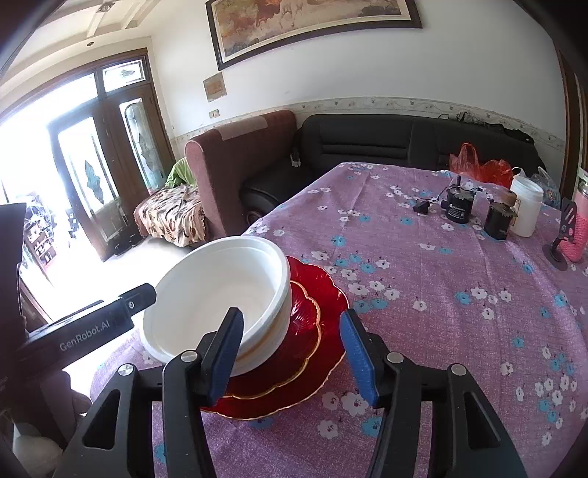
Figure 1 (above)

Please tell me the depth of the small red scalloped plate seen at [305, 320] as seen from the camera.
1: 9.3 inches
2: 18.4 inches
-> 1
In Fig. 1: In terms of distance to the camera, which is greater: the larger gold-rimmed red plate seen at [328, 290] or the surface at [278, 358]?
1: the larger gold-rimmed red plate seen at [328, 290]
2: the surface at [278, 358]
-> 1
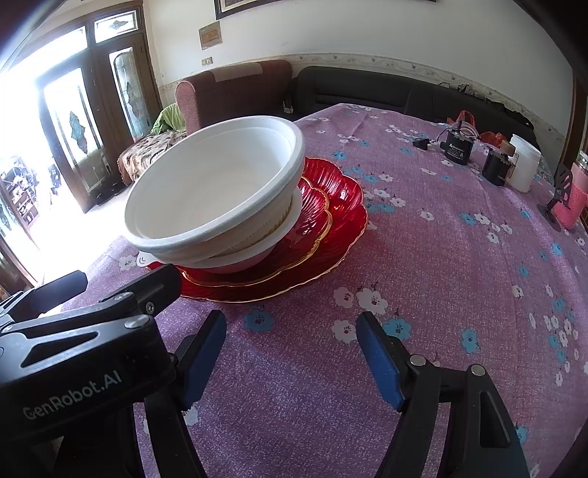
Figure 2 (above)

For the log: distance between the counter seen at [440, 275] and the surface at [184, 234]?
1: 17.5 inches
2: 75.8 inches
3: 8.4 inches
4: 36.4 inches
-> 3
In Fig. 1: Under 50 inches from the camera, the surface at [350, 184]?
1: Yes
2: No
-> 1
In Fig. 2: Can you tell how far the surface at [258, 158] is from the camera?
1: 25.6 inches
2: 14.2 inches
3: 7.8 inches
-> 3
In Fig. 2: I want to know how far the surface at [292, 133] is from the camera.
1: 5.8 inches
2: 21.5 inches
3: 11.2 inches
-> 1
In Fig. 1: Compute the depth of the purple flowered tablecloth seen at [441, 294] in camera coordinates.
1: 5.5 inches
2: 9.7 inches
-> 2
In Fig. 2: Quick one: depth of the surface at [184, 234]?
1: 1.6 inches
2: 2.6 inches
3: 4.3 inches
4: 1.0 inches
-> 3
